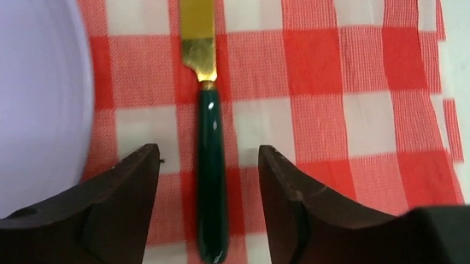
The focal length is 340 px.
**After turning this image 90 degrees to the left, is the lilac plate near [10, 77] in the top or bottom half?**
bottom

**If the cloth near [318, 68] slid sideways at a constant speed, which way, right or left, would get it out of the photo later?**
left

